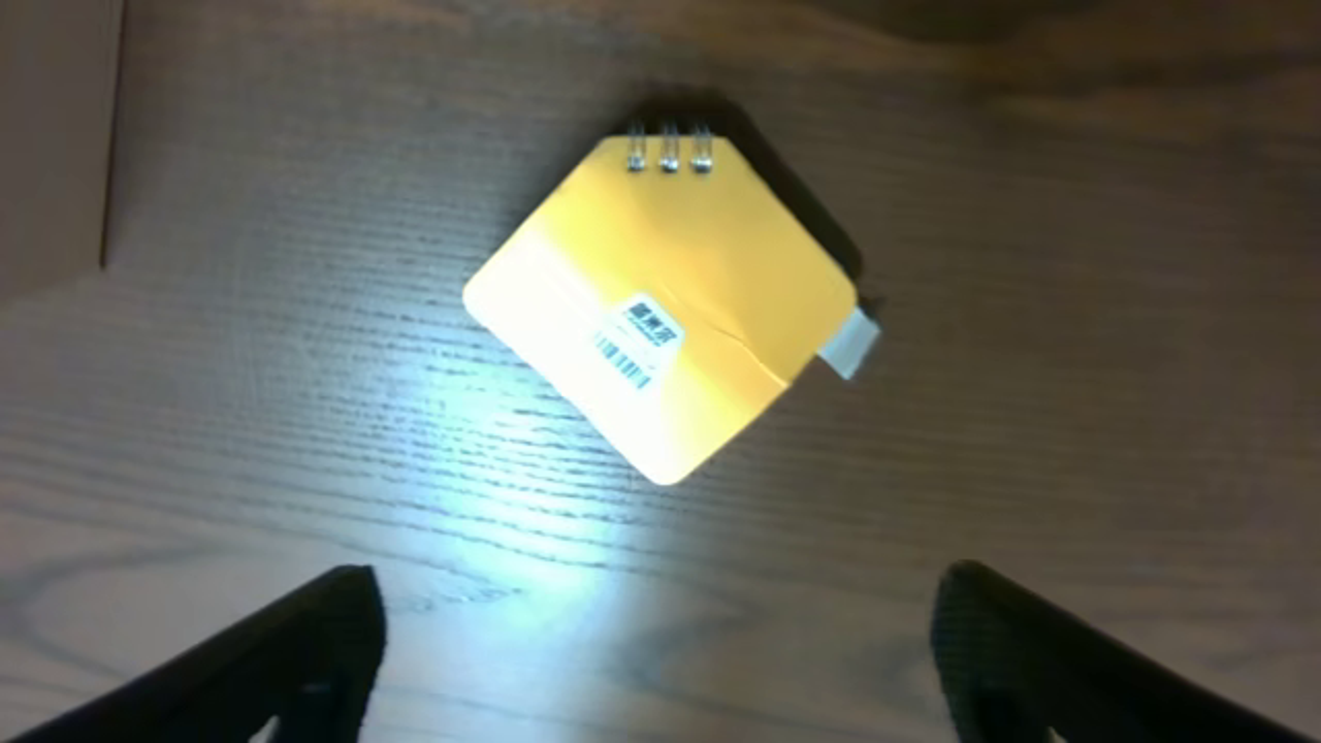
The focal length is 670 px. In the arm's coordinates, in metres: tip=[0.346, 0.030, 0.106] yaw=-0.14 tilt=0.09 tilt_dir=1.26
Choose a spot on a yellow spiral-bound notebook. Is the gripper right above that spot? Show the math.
Yellow spiral-bound notebook: pixel (667, 296)
Spot straight below the gripper: (651, 386)
Gap right in the picture ≈ 0.004 m
Gap up in the picture ≈ 0.024 m
Picture right, in the arm's axes = (cos(yaw), sin(yaw)) = (cos(-0.14), sin(-0.14)) = (0.990, -0.140)
Picture up, in the arm's axes = (-sin(yaw), cos(yaw)) = (0.140, 0.990)
Move = gap right * picture right + gap up * picture up = 0.004 * (0.990, -0.140) + 0.024 * (0.140, 0.990) = (0.007, 0.023) m
Goal = tip + move = (0.346, 0.030) + (0.007, 0.023) = (0.353, 0.053) m
Length of the move = sqrt(0.007^2 + 0.023^2) = 0.024 m
Lined up (within 0.02 m)? 0.024 >= 0.02, so no
